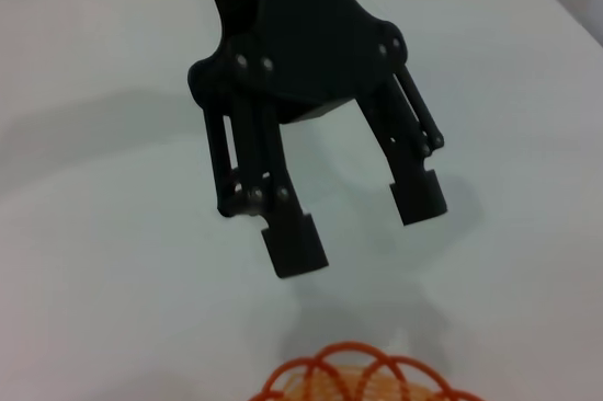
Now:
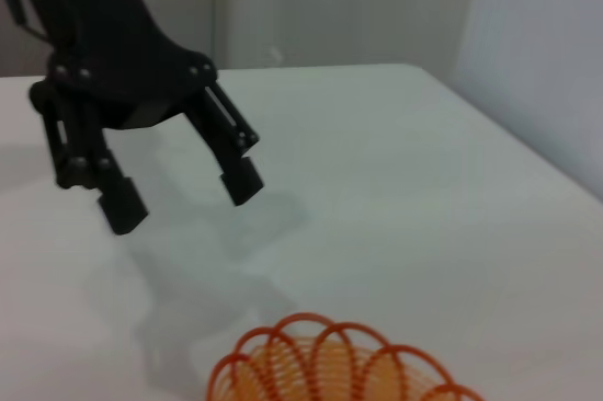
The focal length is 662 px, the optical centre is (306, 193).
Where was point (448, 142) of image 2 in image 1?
[566, 104]
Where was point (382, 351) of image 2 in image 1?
[439, 395]
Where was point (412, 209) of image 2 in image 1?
[508, 191]
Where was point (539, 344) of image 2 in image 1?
out of view
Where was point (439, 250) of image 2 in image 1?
[532, 248]
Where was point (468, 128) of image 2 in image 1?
[594, 86]
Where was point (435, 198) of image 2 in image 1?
[539, 179]
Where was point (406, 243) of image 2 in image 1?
[494, 236]
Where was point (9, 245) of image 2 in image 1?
[55, 198]
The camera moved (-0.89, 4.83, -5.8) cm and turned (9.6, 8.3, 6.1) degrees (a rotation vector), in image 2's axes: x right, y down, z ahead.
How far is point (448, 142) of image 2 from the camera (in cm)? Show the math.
Match in image 1: (566, 104)
Lens distortion: small
With the camera's turn undone = (566, 104) rotated by (-9.6, -8.3, -6.1) degrees = (454, 196)
Parallax in y = 196 - 142 = 54 px
Pixels from centre = 196 - 193 = 3 px
Depth = (focal length * move down - pixels from centre * move ahead) / parallax = (662 * 4.83 - 3 * (-5.8)) / 54 = (3197.46 - (-17.4)) / 54 = 3214.86 / 54 = 59.5 cm
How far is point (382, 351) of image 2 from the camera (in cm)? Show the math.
Match in image 1: (439, 395)
Lens distortion: small
With the camera's turn undone = (439, 395) rotated by (-9.6, -8.3, -6.1) degrees = (374, 507)
Parallax in y = 507 - 351 = 156 px
Pixels from centre = 507 - 193 = 314 px
Depth = (focal length * move down - pixels from centre * move ahead) / parallax = (662 * 4.83 - 314 * (-5.8)) / 156 = (3197.46 - (-1821.2)) / 156 = 5018.66 / 156 = 32.2 cm
